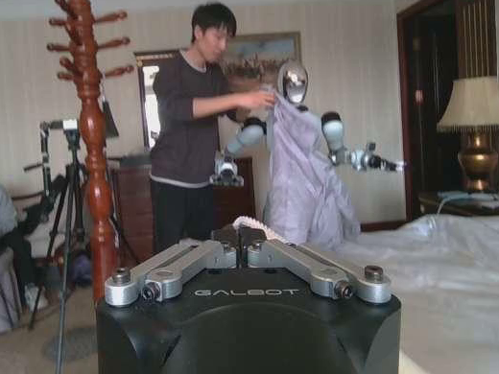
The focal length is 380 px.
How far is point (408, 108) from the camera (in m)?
3.590
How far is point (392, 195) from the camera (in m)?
3.737
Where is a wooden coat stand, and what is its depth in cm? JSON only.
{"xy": [82, 69], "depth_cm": 120.1}
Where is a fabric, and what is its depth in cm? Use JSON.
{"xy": [184, 151], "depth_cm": 172.5}
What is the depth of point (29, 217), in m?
3.020
